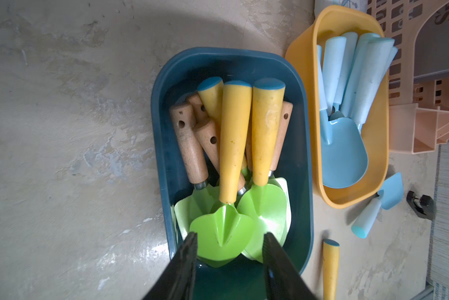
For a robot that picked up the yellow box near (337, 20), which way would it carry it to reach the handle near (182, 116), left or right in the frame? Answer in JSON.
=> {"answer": "left"}
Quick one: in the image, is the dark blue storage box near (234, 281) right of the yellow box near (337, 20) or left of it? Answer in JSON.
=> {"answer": "left"}
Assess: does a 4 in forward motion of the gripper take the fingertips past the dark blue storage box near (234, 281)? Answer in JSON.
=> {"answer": true}
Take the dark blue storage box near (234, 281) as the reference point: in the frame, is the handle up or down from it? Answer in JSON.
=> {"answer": "up"}
